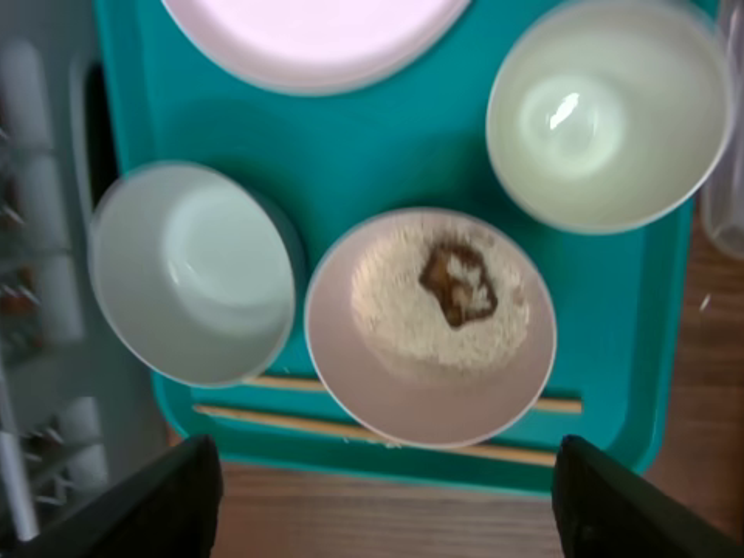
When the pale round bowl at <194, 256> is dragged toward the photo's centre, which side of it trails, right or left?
Left

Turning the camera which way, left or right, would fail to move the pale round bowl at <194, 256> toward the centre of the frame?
Right

